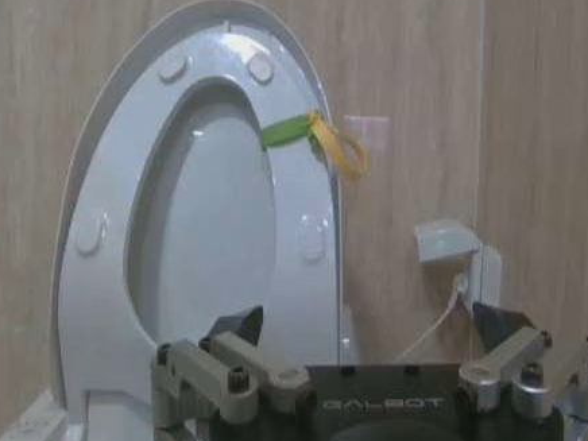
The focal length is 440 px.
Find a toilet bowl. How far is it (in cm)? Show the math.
Pixel: (192, 224)
Edges: (57, 250), (339, 247)
Size in pixels = sqrt((339 - 57)^2 + (250 - 247)^2) = 282 px
Actual size: about 37.8 cm
Depth = focal length * actual size / size in pixels = 440 * 37.8 / 282 = 59.0 cm
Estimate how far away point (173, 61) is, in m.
0.643
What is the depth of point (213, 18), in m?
0.694
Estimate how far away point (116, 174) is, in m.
0.602
